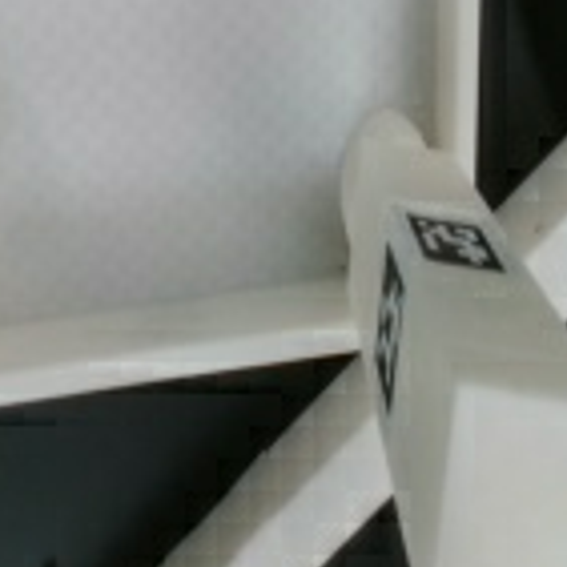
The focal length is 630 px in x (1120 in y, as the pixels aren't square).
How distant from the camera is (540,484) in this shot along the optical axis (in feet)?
0.377

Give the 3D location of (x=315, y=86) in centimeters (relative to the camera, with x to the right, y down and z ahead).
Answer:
(1.2, -4.0, 22.9)

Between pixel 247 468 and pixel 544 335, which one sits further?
pixel 247 468

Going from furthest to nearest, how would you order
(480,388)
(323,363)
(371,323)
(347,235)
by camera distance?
1. (323,363)
2. (347,235)
3. (371,323)
4. (480,388)

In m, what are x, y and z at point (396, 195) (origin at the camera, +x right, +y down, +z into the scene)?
(0.031, -0.014, 0.177)

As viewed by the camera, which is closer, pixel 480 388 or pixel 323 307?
pixel 480 388

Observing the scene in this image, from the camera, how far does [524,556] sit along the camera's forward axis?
0.118 meters

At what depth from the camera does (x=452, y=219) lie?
168 mm

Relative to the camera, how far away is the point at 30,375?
0.714ft

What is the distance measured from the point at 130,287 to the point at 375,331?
0.107 metres

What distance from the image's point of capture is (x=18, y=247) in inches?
9.27

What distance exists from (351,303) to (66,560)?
142mm

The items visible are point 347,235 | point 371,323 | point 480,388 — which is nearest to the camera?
point 480,388

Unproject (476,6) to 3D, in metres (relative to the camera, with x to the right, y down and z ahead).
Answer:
(0.065, -0.053, 0.215)

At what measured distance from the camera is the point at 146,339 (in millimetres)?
224

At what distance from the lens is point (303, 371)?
254 mm

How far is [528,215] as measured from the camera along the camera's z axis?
232 millimetres

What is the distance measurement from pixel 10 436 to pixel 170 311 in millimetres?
75

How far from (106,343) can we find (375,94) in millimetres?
109

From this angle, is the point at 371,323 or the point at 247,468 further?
the point at 247,468

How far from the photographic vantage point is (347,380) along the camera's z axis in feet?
0.812

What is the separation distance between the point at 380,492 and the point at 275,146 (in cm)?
8.1

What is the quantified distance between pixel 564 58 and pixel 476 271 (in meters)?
0.116
